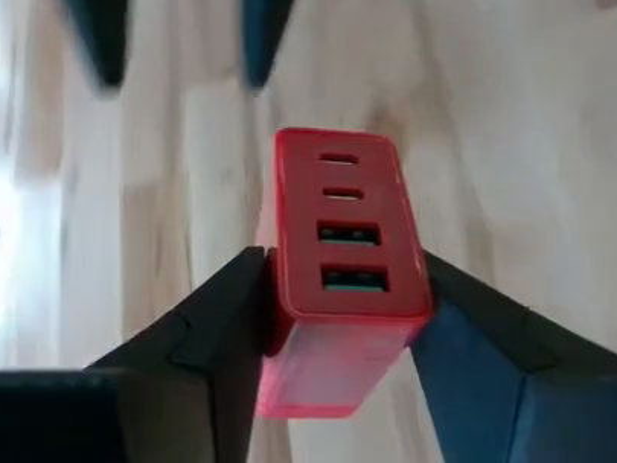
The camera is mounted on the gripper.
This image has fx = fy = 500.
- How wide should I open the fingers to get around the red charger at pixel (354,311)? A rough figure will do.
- 3 centimeters
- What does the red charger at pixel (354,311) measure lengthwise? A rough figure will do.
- 7 centimeters
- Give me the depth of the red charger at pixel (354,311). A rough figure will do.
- 8 centimeters
